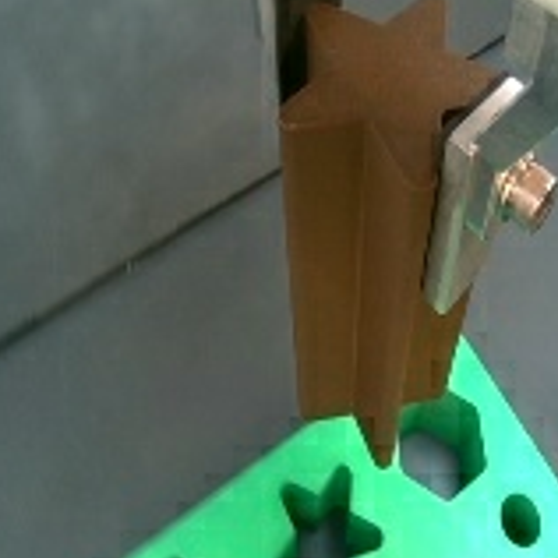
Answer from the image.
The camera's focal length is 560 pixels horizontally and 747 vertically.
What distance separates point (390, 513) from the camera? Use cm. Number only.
27.9

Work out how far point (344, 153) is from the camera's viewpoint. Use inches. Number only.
5.1

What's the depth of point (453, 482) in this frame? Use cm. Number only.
33.3

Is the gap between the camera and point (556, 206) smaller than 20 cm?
No.

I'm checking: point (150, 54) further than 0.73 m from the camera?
No.

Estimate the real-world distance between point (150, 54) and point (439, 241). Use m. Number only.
0.325

